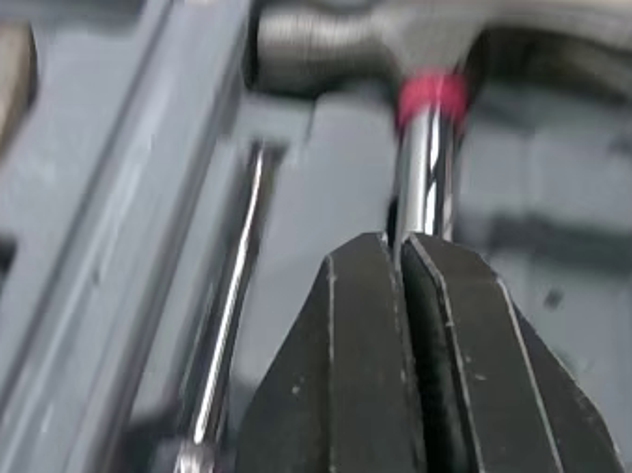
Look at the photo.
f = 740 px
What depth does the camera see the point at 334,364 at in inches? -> It's about 2.6 inches away.
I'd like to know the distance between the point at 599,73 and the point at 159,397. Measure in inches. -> Approximately 4.5 inches.
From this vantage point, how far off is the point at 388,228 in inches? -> Close to 5.1 inches.
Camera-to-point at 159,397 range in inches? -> The camera is 4.1 inches from the point at 159,397.
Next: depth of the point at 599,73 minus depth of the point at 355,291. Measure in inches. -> Approximately 3.1 inches.
